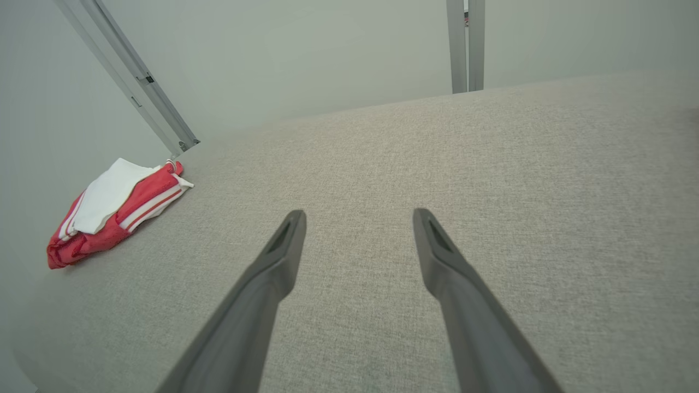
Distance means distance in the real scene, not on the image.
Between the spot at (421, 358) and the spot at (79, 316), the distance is 14.8 in.
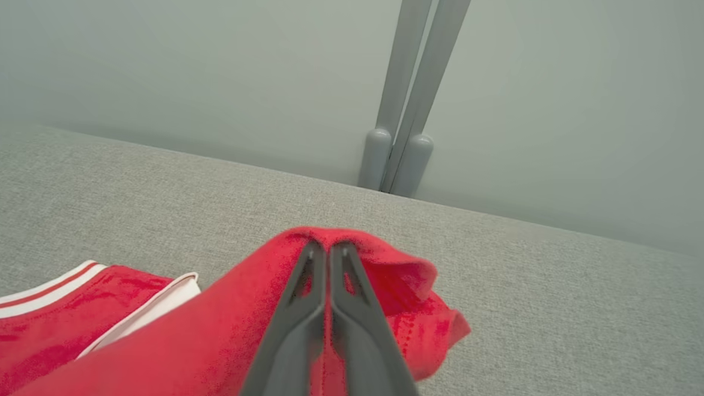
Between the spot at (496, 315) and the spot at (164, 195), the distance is 11.0 in.
